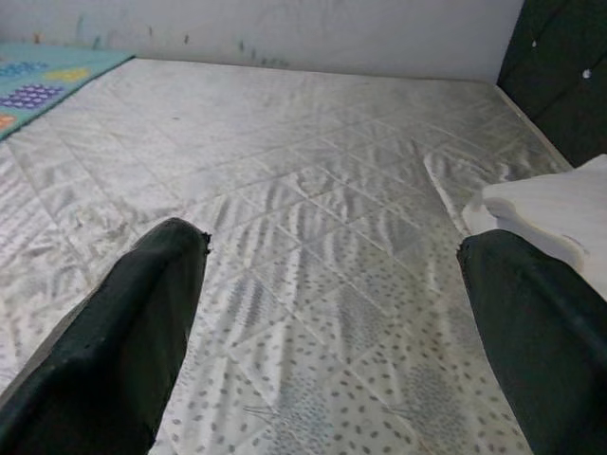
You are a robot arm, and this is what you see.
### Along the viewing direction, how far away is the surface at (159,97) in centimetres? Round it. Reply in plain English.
The surface at (159,97) is at a depth of 103 cm.

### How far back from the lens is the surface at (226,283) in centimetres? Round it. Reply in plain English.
The surface at (226,283) sits 53 cm from the camera.

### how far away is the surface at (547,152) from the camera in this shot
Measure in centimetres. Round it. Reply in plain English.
The z-distance from the camera to the surface at (547,152) is 88 cm.

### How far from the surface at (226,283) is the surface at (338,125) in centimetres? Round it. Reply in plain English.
The vector from the surface at (338,125) to the surface at (226,283) has a length of 55 cm.

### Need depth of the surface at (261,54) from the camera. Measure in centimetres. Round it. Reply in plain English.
The surface at (261,54) lies at roughly 125 cm from the camera.

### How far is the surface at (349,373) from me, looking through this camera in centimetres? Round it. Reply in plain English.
The distance between the lens and the surface at (349,373) is 44 cm.

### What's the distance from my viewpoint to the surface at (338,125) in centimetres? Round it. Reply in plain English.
The surface at (338,125) sits 94 cm from the camera.

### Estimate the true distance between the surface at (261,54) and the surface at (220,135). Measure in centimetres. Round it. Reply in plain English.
The surface at (220,135) lies at a distance from the surface at (261,54) of about 52 cm.

